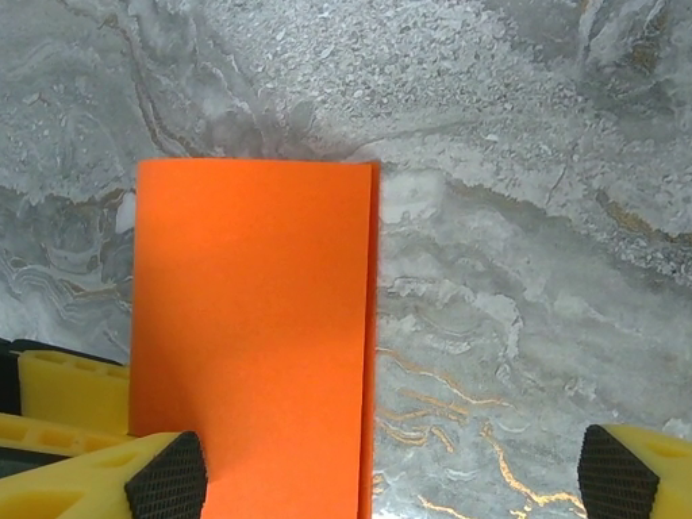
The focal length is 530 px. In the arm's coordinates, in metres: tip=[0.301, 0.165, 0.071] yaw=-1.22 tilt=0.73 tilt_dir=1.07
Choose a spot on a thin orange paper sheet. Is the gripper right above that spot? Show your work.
Thin orange paper sheet: pixel (256, 253)
Where the gripper would land: (500, 399)
Offset right in the picture ≈ -0.068 m
Offset up in the picture ≈ 0.043 m
Picture right, in the arm's axes = (cos(yaw), sin(yaw)) = (cos(-1.22), sin(-1.22)) = (0.344, -0.939)
Picture up, in the arm's axes = (-sin(yaw), cos(yaw)) = (0.939, 0.344)
Move = offset right × picture right + offset up × picture up = -0.068 × (0.344, -0.939) + 0.043 × (0.939, 0.344) = (0.017, 0.079) m
Goal = tip + move = (0.301, 0.165) + (0.017, 0.079) = (0.318, 0.244) m
Length of the move = √(0.017² + 0.079²) = 0.081 m
Lined up (within 0.02 m)? 0.081 ≥ 0.02, so no
